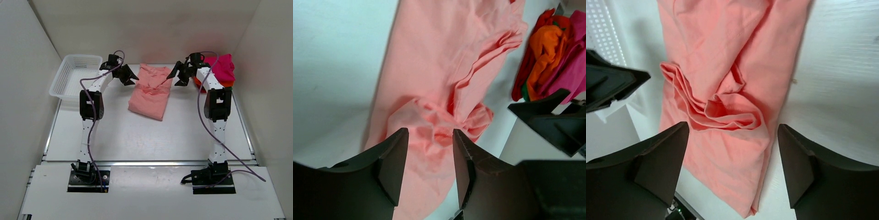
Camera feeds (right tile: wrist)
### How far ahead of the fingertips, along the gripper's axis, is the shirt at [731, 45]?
Approximately 9.3 centimeters

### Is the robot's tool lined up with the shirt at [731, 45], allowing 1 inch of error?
Yes

